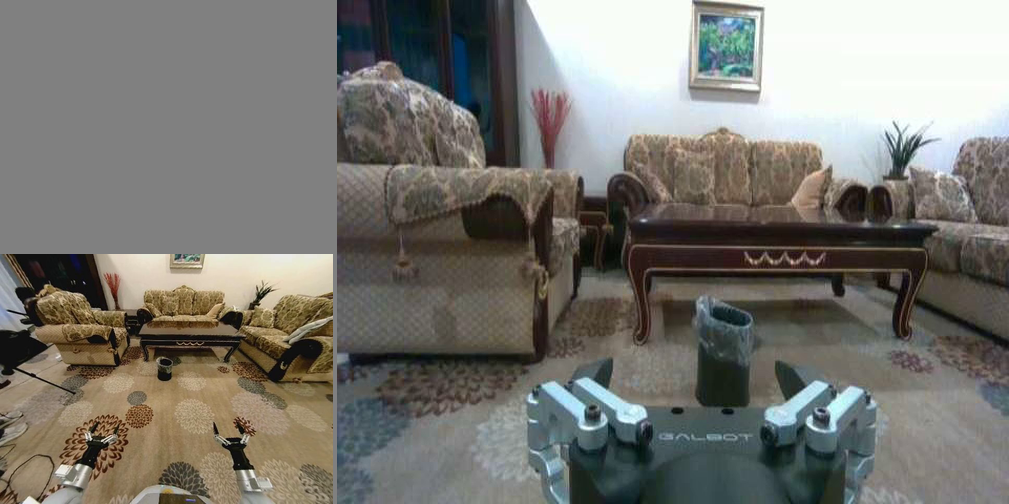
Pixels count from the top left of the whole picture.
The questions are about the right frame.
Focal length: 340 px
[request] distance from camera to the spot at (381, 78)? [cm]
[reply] 153.0
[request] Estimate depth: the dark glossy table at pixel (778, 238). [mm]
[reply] 1785
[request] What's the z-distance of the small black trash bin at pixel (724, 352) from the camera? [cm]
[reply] 127.4
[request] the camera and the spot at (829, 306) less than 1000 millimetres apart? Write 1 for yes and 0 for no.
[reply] 0
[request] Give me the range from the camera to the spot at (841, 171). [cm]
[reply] 383.4
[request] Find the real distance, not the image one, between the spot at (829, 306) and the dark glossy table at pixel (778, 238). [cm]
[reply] 88.9
